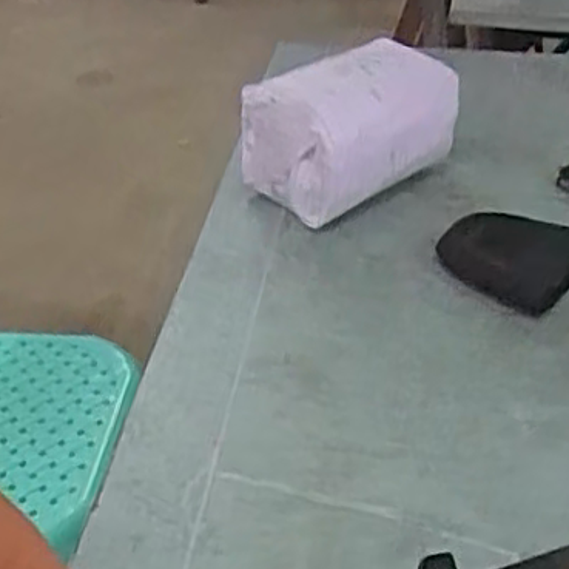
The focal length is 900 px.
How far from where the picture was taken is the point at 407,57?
81.9 cm

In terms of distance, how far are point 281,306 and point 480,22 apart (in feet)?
4.218

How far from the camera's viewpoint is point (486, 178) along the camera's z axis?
882mm

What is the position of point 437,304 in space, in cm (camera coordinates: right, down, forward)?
(12.3, 1.6, 72.0)

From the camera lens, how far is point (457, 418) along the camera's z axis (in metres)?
0.596

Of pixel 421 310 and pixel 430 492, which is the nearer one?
pixel 430 492

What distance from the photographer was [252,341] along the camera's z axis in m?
0.670

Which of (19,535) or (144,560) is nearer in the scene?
(19,535)

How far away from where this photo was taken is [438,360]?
0.651 metres

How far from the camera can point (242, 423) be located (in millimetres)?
599

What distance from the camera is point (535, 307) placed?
691 mm

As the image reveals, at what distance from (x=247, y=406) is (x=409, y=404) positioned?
11.0 centimetres

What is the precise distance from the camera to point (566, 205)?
2.792 feet

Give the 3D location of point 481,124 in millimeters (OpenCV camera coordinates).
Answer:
(229, -186, 1029)

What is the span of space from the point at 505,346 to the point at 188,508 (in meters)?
0.268

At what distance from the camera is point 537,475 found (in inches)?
21.78

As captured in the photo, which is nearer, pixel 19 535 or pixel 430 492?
pixel 19 535

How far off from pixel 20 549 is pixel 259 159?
536mm

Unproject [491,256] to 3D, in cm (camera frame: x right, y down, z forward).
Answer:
(16.8, -2.3, 72.4)

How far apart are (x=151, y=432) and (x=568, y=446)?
270 millimetres

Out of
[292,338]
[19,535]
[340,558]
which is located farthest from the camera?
[292,338]

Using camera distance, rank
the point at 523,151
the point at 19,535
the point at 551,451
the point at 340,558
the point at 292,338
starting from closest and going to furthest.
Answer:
the point at 19,535
the point at 340,558
the point at 551,451
the point at 292,338
the point at 523,151

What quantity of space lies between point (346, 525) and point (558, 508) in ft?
0.411
